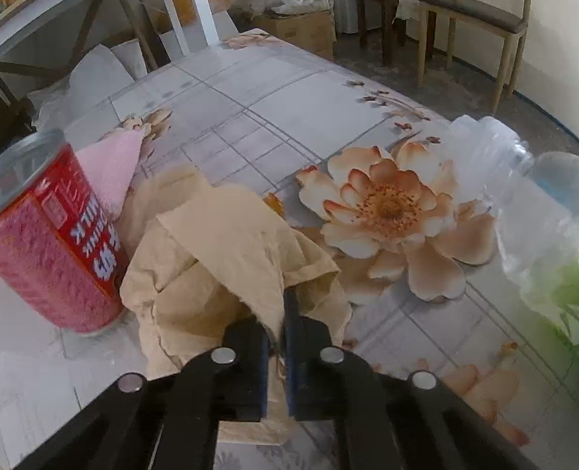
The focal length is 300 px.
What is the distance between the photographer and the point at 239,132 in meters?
0.22

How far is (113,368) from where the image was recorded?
0.12 metres

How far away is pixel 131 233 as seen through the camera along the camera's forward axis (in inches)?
6.86

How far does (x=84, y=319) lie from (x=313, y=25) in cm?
142.8

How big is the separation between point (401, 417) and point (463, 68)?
1.66 meters

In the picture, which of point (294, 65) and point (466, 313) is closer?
point (466, 313)

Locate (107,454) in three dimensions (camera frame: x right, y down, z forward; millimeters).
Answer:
(-36, 46, 39)

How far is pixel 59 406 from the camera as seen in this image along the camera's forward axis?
11.0 cm

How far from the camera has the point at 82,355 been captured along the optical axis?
0.424ft

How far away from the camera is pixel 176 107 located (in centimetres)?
26.5

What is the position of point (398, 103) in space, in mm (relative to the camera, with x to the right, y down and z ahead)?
(92, -108, 216)

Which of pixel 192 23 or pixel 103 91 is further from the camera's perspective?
pixel 192 23

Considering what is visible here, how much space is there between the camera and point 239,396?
0.07m

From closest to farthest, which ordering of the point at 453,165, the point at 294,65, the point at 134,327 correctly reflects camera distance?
the point at 134,327 < the point at 453,165 < the point at 294,65

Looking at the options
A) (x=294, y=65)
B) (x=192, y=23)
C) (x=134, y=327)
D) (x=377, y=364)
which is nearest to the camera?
(x=377, y=364)

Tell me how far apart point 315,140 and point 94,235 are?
0.15 metres

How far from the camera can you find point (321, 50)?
1225 millimetres

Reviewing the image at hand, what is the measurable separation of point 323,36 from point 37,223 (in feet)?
4.80

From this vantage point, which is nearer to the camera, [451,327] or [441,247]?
[451,327]

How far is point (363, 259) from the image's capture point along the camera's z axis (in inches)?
5.65

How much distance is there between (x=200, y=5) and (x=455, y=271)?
2.332ft

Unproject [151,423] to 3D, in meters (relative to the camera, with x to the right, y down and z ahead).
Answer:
(-0.035, 0.050, 0.059)

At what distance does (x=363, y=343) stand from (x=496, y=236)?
3.81 inches
